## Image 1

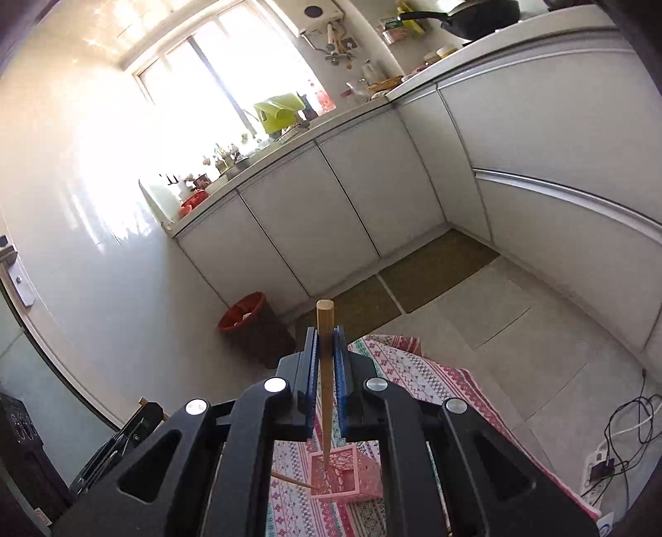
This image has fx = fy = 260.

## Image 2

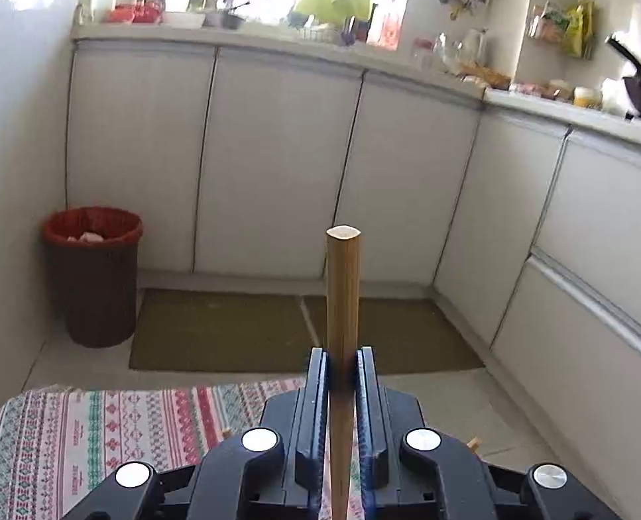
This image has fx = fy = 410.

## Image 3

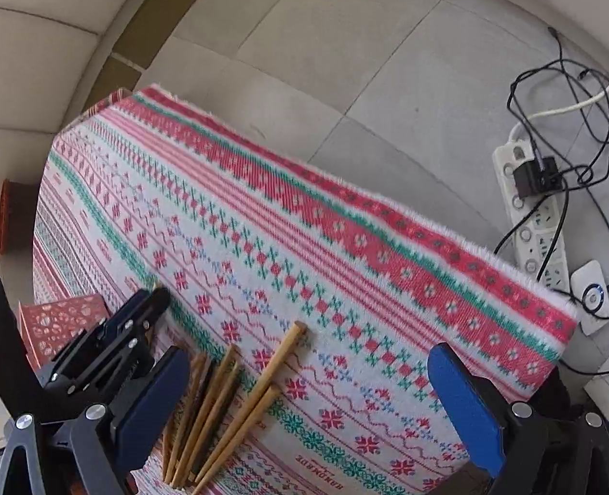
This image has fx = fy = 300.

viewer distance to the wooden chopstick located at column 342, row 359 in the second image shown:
10.9 centimeters
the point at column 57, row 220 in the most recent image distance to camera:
33.4 centimeters
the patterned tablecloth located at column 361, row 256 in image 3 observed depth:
15.4 centimeters
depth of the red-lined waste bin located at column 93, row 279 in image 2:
85.7 centimeters
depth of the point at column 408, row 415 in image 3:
14.0 centimeters
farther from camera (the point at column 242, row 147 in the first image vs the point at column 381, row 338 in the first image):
the point at column 242, row 147 in the first image
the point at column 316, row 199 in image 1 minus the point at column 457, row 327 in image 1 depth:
32.2 centimeters
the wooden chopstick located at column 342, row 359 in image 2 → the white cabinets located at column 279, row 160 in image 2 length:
106.2 centimeters
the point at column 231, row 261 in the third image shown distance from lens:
18.7 centimeters
